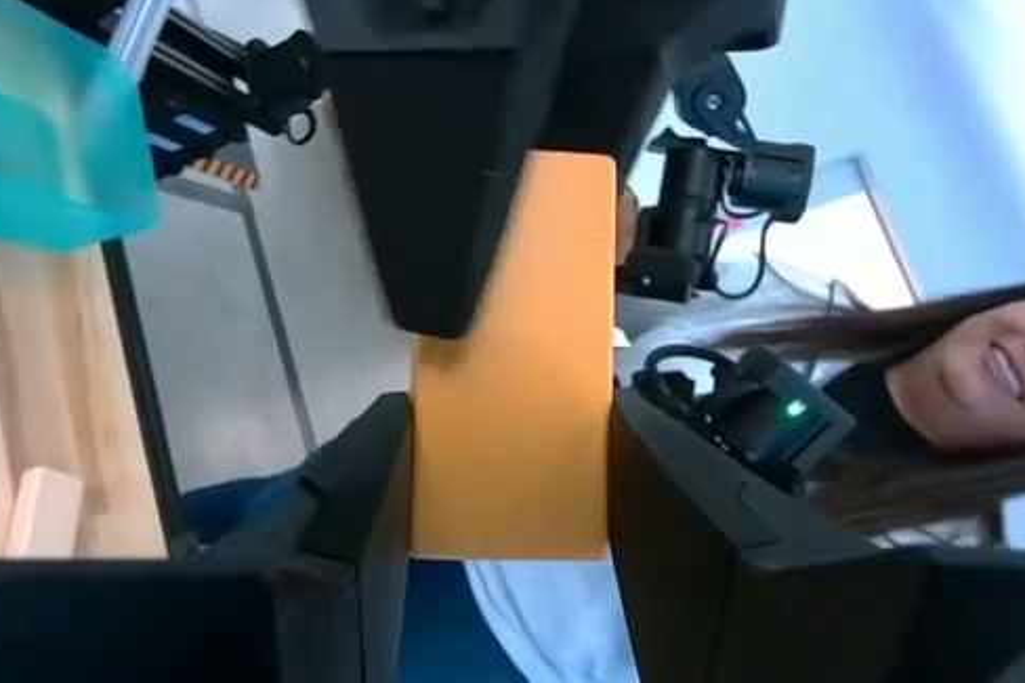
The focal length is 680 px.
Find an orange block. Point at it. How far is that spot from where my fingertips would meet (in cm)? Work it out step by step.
Where the fingertips would meet: pixel (506, 430), depth ≈ 11.0 cm
Orange block: pixel (513, 410), depth ≈ 10.1 cm
Ahead = object depth − fingertip depth = 10.1 − 11.0 = -0.9 cm
Right of the fingertips ≈ 0.0 cm
Down from the fingertips ≈ -0.4 cm
Straight-line distance = √(ahead² + right² + down²) = √((-0.9)² + 0.0² + (-0.4)²) = 1.0 cm
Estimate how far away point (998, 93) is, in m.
2.827
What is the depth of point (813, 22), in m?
3.050
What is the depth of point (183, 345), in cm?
170.0
